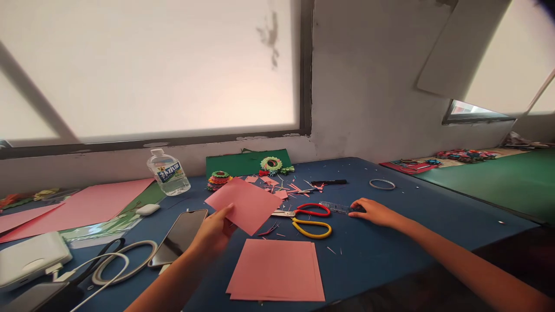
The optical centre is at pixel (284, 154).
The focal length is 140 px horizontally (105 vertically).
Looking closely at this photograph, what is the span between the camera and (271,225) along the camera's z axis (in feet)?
1.200

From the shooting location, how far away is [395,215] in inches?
12.46

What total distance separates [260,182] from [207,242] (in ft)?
1.177

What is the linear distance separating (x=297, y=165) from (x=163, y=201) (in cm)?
58.9

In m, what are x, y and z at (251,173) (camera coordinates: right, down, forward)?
(-0.157, 0.122, 0.665)

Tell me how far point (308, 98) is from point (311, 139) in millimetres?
278

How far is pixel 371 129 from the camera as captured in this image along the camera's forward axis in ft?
2.927

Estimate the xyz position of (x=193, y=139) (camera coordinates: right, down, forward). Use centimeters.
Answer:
(-42.5, -9.4, 65.5)

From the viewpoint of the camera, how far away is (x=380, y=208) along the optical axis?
345 millimetres

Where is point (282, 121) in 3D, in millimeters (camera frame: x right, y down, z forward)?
(-7, -221, 713)

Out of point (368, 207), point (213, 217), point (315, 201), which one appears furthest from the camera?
point (315, 201)

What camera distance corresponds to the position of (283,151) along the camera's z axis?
0.758 meters

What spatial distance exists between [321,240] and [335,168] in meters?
0.447

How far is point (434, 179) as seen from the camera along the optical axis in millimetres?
773

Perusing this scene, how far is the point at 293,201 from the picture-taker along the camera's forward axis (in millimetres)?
459

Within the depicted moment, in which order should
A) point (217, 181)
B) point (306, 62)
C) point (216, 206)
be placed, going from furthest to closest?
1. point (306, 62)
2. point (217, 181)
3. point (216, 206)

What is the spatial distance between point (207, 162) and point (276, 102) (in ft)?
1.639

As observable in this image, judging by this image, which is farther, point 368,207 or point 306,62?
point 306,62

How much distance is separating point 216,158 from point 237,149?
0.363 feet

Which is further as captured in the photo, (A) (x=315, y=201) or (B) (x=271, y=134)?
(B) (x=271, y=134)

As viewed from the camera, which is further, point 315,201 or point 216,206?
point 315,201

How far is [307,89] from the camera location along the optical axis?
26.44 inches

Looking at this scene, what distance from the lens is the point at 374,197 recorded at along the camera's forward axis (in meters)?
0.479
